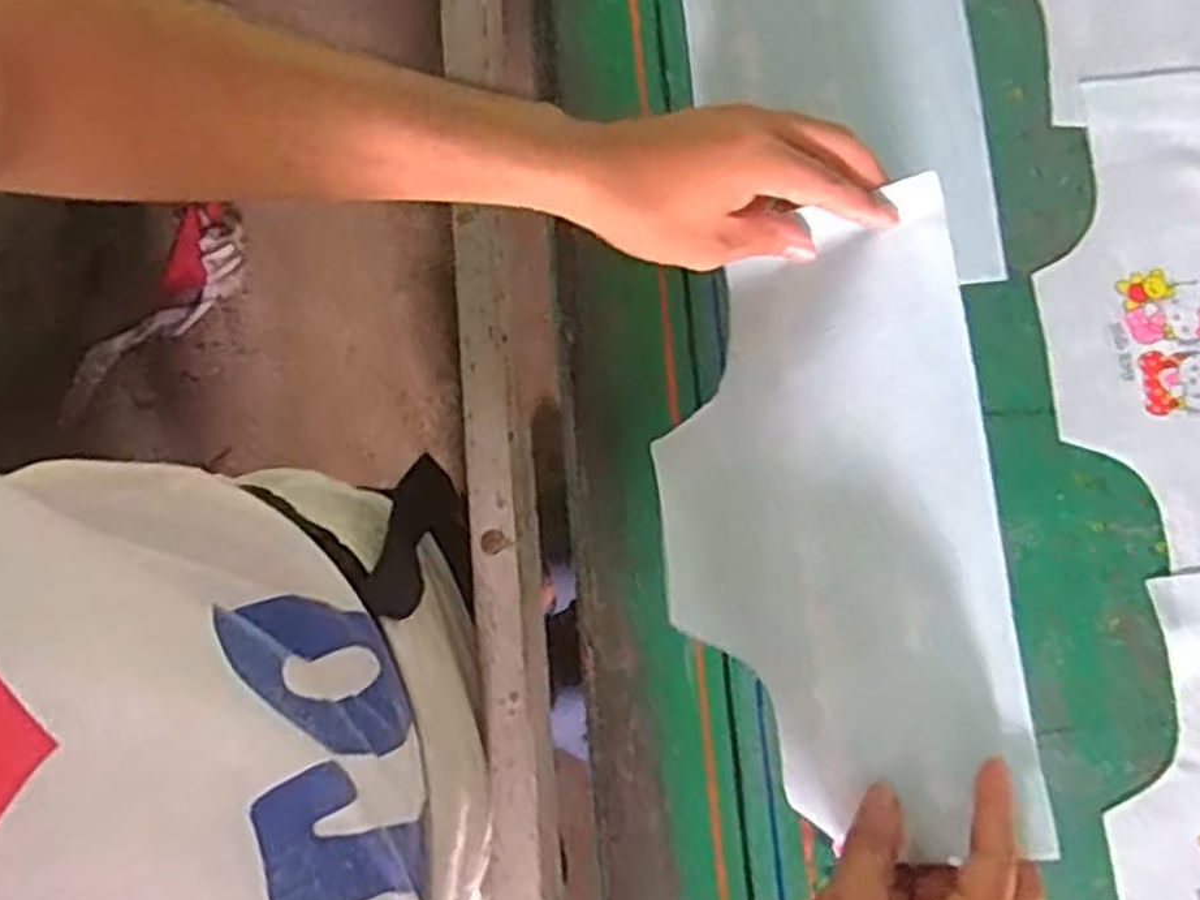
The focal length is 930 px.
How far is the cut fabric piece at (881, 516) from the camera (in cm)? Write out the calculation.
Opposite edges: (806, 212), (916, 863)
Actual size ≈ 33.4 cm
Apparent size = sqrt((916 - 806)^2 + (863 - 212)^2) = 660 px
Depth = focal length * actual size / apparent size = 930 * 33.4 / 660 = 47.1 cm
